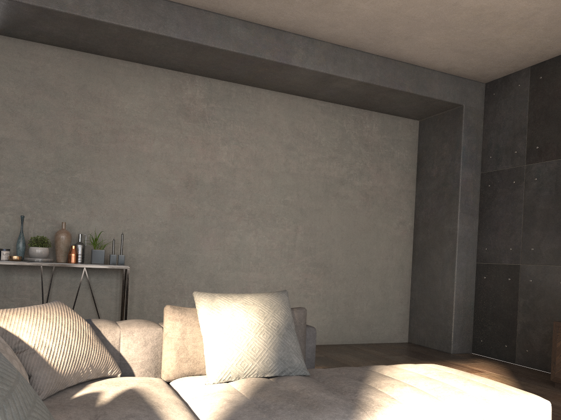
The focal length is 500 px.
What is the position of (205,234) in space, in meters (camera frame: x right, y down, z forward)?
(-0.76, 0.25, 5.07)

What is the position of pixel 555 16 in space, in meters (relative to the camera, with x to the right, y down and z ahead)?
(2.25, -1.58, 4.23)

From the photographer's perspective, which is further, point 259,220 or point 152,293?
point 259,220

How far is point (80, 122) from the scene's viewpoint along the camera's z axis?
183 inches

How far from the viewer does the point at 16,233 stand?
4362 mm

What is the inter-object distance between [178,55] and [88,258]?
6.70 ft

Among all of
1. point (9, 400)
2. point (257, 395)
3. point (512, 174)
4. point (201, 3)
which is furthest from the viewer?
point (512, 174)

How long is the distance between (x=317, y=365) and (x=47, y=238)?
106 inches

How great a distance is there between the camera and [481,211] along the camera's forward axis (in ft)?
18.3

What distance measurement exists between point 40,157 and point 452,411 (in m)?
3.98

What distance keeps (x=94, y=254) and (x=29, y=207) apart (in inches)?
27.5

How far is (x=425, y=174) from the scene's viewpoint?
608 centimetres

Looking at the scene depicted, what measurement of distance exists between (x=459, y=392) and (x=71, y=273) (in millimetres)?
3566

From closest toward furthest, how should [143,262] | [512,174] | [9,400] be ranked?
[9,400] → [143,262] → [512,174]

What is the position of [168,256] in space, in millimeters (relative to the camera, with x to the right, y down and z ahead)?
(-1104, 462, 4891)

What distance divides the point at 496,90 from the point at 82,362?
5.19 metres

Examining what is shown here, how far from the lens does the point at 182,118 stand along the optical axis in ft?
16.6

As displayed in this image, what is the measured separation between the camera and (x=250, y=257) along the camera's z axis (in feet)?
17.2

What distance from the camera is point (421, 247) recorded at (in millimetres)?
6005

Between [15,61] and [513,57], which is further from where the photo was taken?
[513,57]

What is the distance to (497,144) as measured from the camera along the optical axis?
551 cm

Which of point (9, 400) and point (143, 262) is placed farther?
point (143, 262)

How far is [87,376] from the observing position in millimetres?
2037
